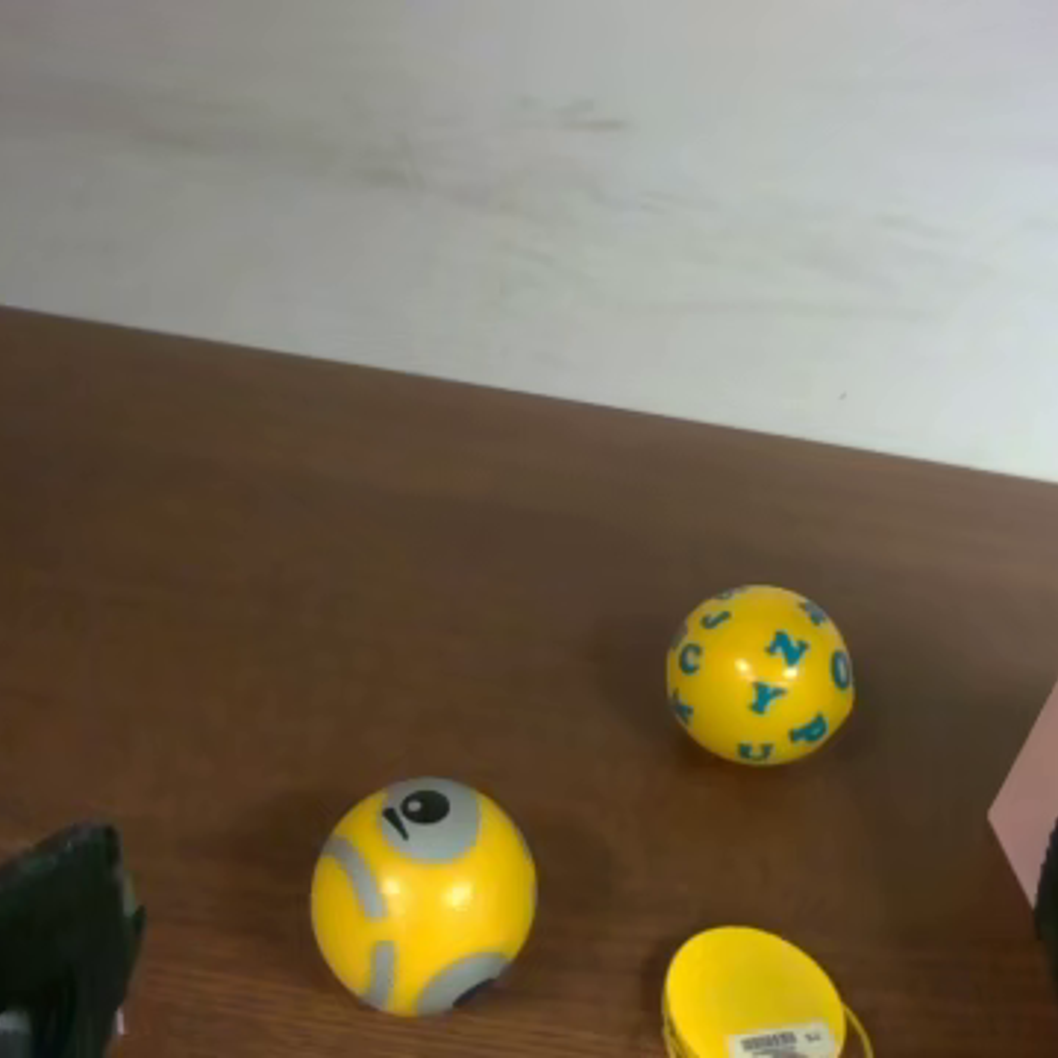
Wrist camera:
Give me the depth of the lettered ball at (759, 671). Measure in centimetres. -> About 31.9 cm
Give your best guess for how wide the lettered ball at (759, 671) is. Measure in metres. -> About 0.063 m
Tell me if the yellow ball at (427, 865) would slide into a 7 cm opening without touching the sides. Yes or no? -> Yes
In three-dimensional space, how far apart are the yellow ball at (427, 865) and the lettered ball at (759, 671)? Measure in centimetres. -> About 13.6 cm
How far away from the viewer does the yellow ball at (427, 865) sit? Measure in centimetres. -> About 22.8 cm
